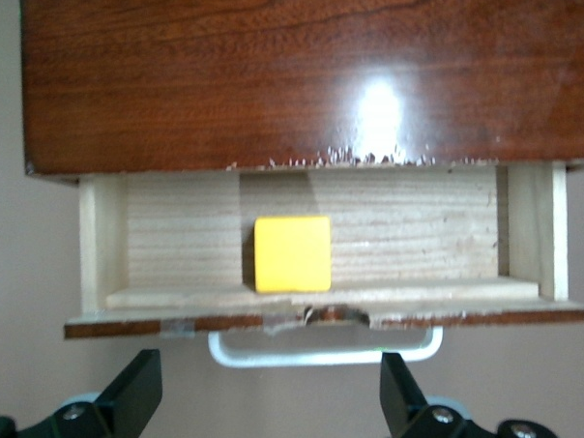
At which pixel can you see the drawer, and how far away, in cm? (181, 243), 28.7 cm
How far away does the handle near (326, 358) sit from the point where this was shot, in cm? approximately 28.8 cm
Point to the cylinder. I can't answer that: there isn't a cylinder in the photo.
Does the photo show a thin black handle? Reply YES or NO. NO
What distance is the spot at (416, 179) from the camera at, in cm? approximately 29.4 cm
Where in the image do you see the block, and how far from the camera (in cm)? (292, 253), 24.5 cm
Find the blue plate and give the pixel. I can't see the blue plate here.
